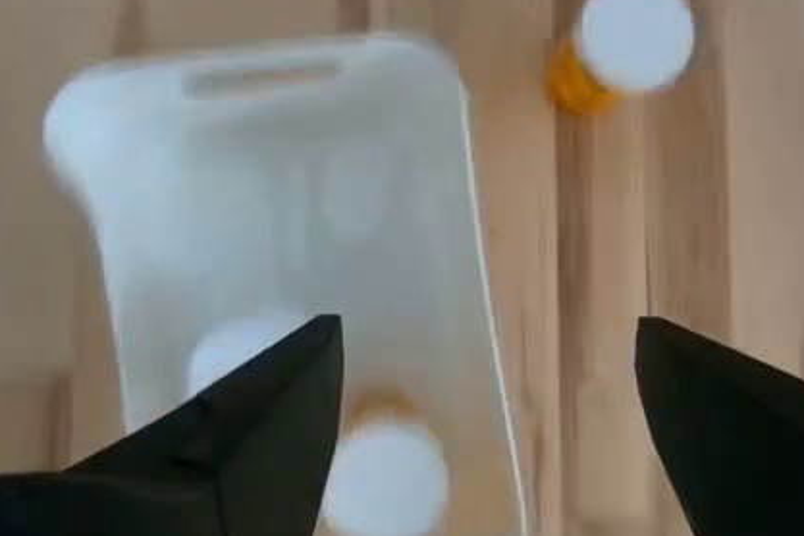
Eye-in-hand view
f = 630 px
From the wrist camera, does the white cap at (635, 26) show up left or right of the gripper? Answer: Right
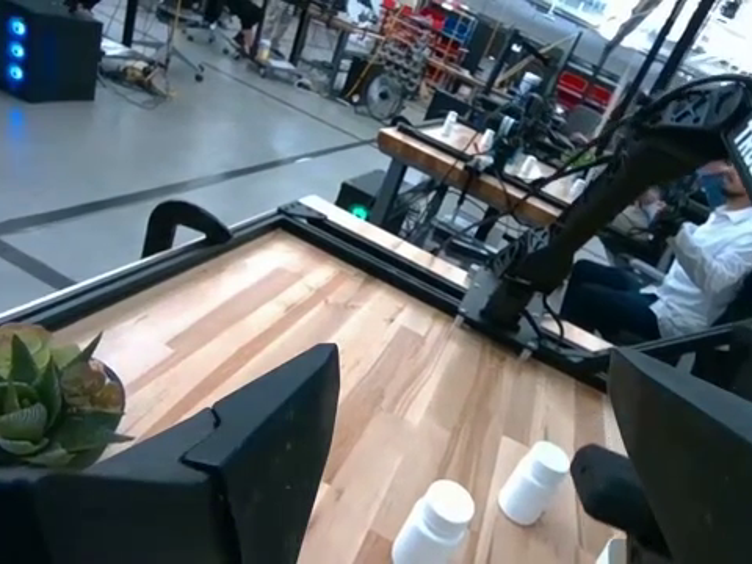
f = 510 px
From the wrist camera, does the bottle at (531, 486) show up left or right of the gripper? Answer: Right
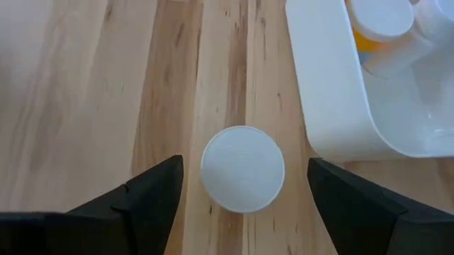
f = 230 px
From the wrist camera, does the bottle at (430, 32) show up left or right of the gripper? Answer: Right
